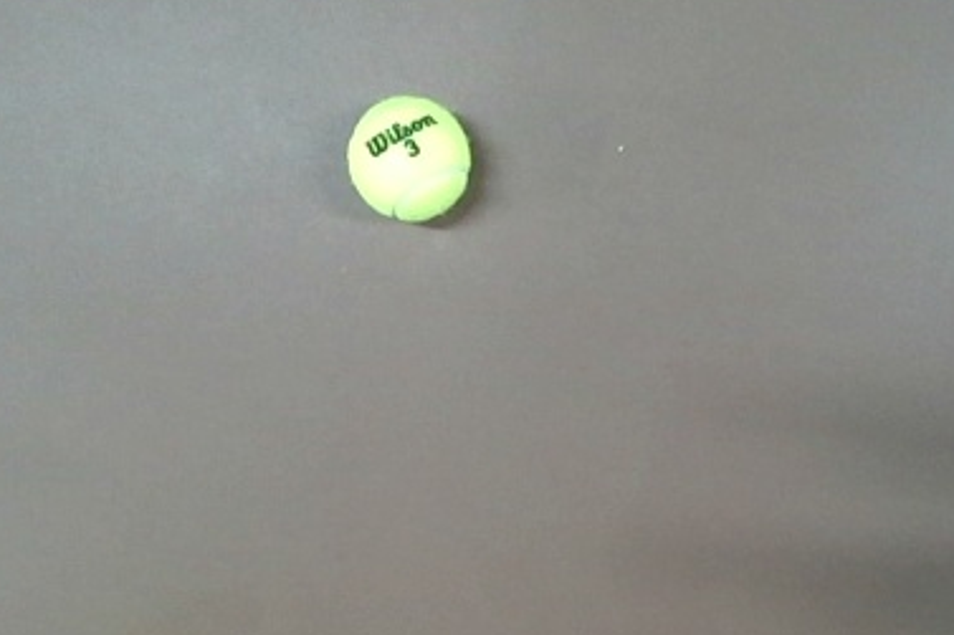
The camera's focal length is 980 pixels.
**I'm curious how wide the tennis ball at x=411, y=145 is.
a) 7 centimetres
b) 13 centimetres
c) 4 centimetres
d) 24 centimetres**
a

